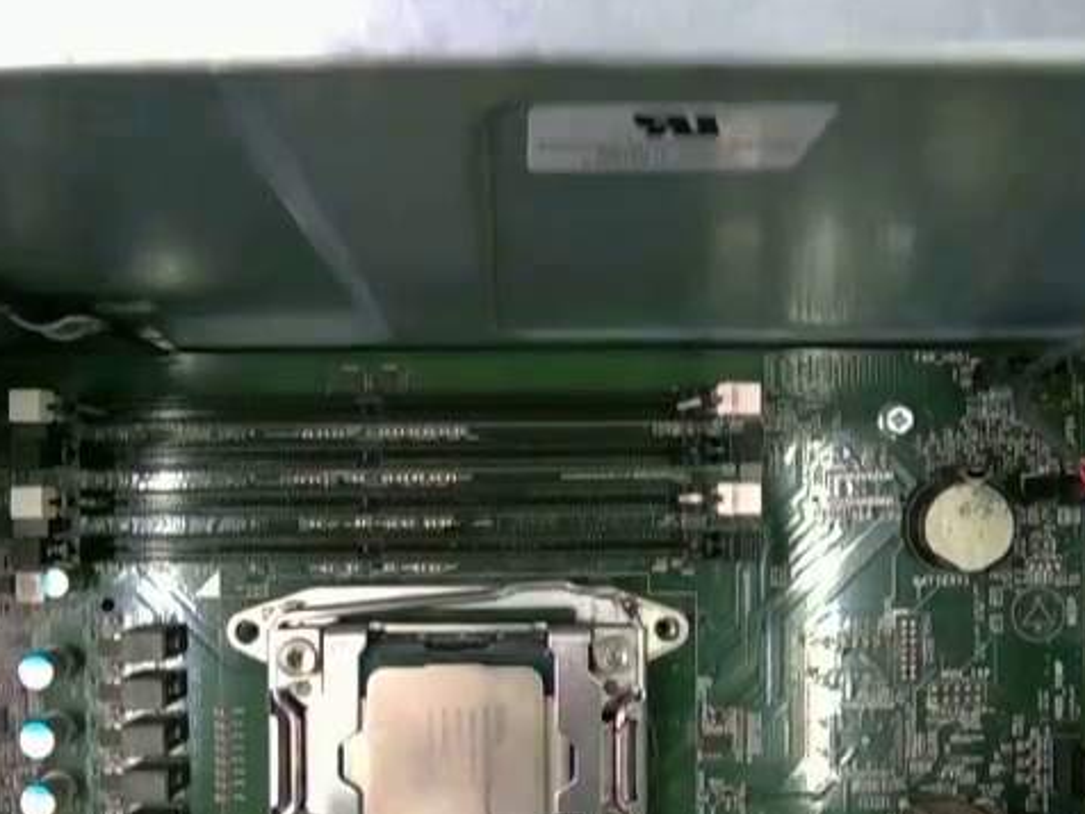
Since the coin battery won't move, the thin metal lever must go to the right in the image to meet it.
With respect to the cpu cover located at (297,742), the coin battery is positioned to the right in the frame.
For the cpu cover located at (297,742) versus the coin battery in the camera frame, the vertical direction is down.
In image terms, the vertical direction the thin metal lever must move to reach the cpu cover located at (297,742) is down.
